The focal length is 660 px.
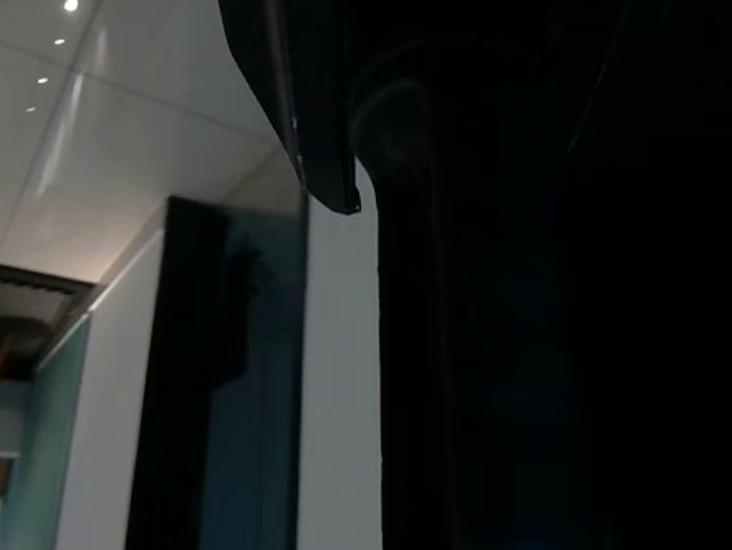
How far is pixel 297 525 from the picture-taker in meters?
0.90

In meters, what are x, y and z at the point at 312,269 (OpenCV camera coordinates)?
(-0.083, -0.009, 1.004)

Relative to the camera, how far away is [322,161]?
7.4cm

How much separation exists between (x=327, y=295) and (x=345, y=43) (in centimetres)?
90.4

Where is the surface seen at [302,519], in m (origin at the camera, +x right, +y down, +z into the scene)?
(-0.089, 0.338, 0.901)

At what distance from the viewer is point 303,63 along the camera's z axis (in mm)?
64

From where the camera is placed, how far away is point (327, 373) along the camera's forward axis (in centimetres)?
92.6

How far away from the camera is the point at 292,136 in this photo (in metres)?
0.07

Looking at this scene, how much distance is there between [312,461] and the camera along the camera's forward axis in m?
0.91

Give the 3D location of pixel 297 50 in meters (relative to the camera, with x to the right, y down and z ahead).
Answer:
(-0.007, -0.021, 0.063)

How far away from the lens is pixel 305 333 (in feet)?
3.24

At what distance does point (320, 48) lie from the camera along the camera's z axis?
0.06 metres

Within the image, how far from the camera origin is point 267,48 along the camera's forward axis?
0.210ft
